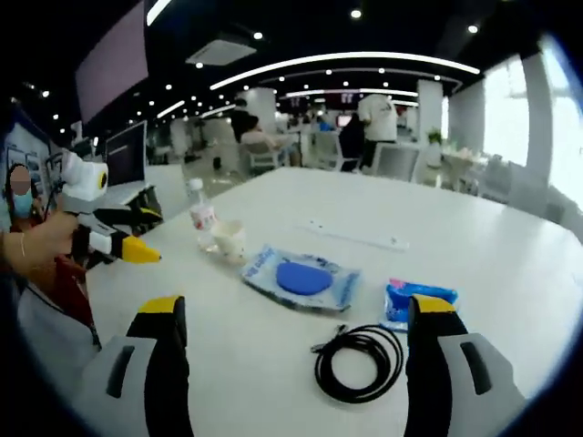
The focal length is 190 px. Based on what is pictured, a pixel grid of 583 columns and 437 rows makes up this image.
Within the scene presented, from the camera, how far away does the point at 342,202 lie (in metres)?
0.65

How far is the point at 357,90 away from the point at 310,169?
7.797ft

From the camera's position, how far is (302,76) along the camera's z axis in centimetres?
478.0

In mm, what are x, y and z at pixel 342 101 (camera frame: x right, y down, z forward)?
(762, -1814, 2649)

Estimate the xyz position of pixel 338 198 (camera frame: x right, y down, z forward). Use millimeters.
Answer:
(153, -57, 676)

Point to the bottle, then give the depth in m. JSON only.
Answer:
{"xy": [201, 218], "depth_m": 0.390}

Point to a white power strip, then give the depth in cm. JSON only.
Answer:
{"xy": [357, 238], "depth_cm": 44.9}

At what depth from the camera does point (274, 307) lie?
28.9 centimetres

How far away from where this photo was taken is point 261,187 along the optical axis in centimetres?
84.8

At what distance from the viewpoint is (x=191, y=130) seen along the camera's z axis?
14.707 ft

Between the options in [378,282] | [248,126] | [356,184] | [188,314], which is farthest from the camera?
[248,126]

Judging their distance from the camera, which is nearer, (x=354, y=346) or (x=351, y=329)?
(x=354, y=346)

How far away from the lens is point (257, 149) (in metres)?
2.79

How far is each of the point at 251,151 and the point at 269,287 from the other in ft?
9.22

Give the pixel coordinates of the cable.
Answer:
(356,362)

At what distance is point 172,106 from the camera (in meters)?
3.91

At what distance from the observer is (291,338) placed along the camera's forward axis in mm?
236

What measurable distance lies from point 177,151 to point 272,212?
204.95 inches

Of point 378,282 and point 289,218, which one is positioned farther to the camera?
point 289,218

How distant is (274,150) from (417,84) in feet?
15.24
